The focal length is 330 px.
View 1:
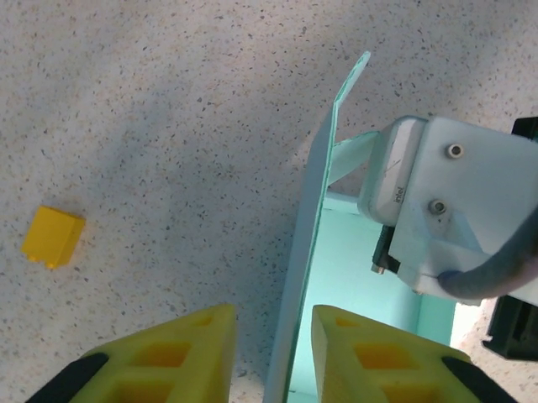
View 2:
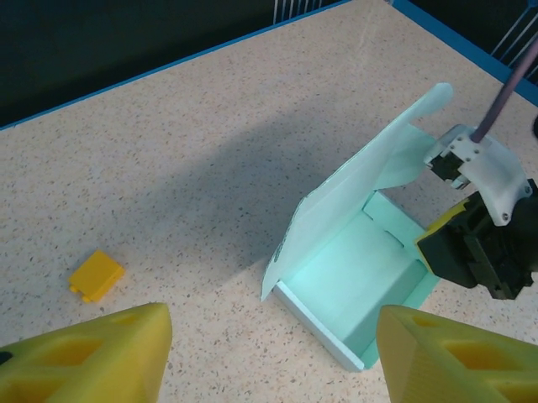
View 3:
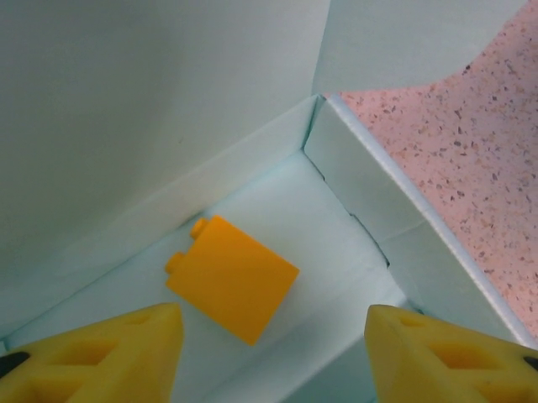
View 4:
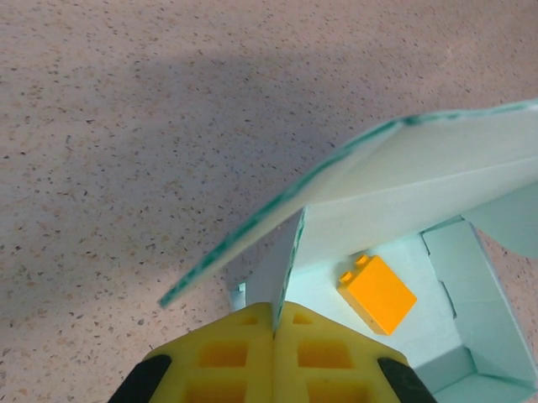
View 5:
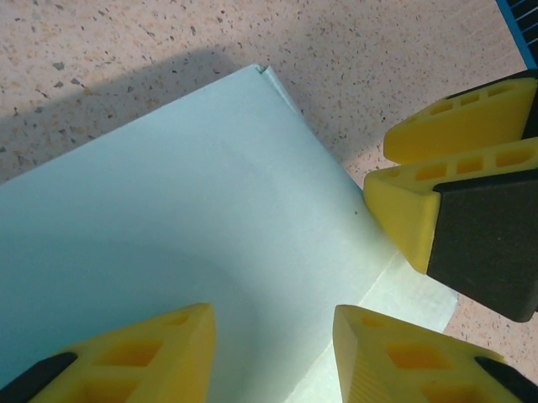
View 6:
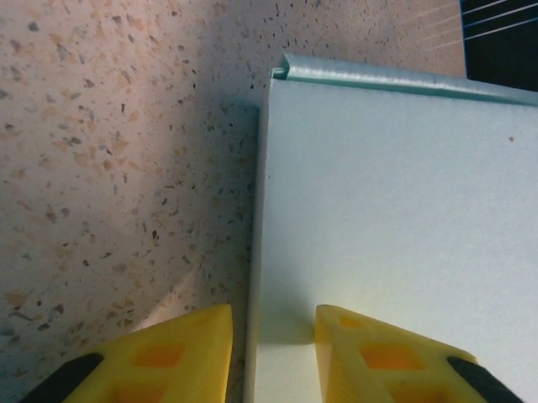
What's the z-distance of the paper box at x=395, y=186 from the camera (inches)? About 4.3 in
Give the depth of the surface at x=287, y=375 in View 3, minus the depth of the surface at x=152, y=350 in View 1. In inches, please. 2.2 in
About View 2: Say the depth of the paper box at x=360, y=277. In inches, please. About 13.7 in
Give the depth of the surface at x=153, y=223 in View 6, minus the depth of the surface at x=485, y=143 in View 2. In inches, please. -6.0 in
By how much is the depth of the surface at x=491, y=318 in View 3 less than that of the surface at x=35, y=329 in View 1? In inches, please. 6.3 in
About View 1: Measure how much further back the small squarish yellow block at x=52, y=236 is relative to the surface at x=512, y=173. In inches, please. About 5.5 in
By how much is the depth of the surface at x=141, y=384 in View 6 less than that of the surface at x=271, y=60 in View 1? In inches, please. 8.7 in
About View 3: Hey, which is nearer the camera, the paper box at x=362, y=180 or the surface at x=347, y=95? The paper box at x=362, y=180
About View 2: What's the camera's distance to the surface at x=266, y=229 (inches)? About 14.4 in
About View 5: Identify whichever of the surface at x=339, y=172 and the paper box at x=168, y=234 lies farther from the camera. The surface at x=339, y=172
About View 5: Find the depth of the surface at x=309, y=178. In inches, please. About 5.3 in
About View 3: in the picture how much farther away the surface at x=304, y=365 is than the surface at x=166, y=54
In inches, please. About 2.8 in
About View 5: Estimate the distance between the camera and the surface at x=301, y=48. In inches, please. About 8.6 in
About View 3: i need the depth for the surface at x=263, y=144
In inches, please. About 4.6 in
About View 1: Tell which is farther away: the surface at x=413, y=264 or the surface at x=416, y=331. The surface at x=416, y=331
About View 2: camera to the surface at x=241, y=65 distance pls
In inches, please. About 19.7 in
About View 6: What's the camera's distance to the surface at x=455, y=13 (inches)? About 16.6 in
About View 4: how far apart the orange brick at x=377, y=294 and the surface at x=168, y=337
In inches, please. About 5.0 in
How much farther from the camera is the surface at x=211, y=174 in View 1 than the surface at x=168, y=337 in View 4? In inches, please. 3.3 in
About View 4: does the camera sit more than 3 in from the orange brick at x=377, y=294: Yep
